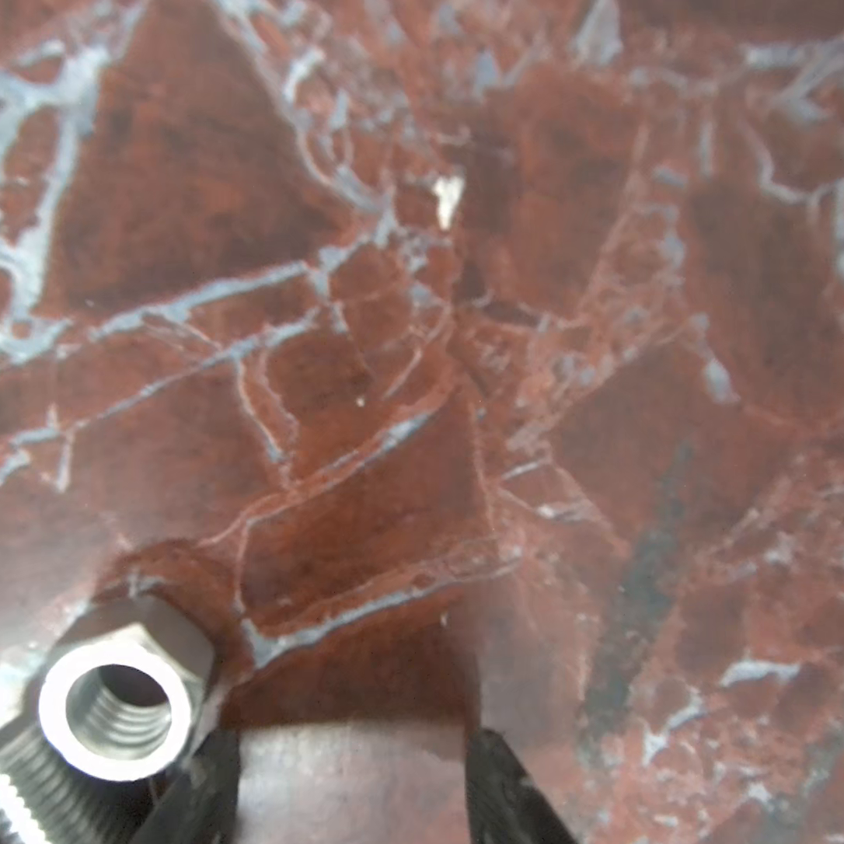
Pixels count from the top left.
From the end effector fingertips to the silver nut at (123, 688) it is 4 cm.
